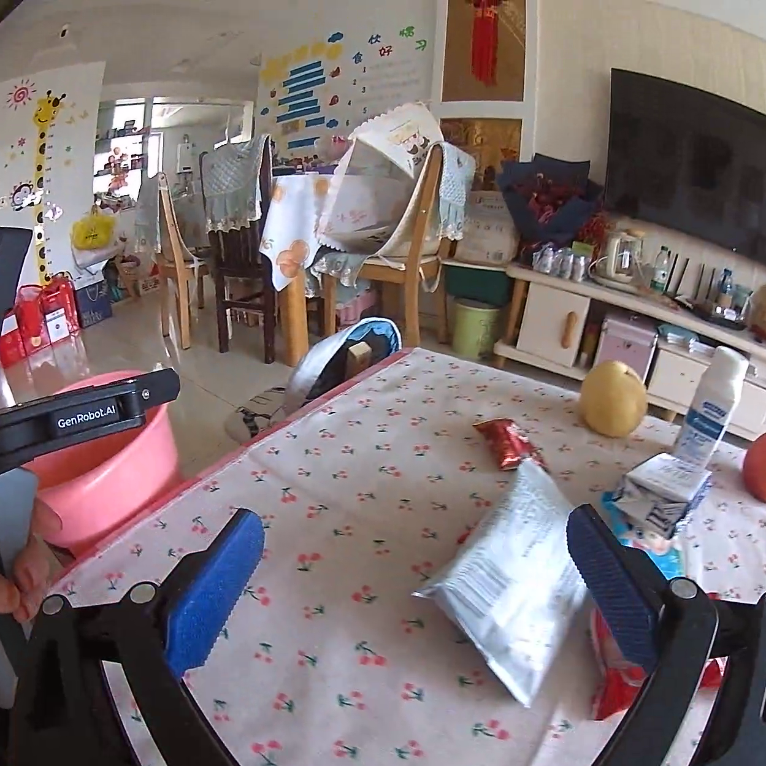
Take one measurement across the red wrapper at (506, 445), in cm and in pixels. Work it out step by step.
Real span ~ 3.5 cm
Opposite edges: (492, 454), (525, 435)
Apparent span = sqrt((525 - 492)**2 + (454 - 435)**2) = 38 px
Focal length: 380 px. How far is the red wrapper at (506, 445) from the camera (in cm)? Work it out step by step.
Depth = focal length * real span / apparent span = 380 * 3.5 / 38 = 35.0 cm
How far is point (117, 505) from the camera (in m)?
0.22
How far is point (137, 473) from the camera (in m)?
0.24
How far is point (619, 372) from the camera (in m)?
0.36
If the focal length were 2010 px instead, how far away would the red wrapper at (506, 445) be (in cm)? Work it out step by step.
Depth = focal length * real span / apparent span = 2010 * 3.5 / 38 = 185.1 cm
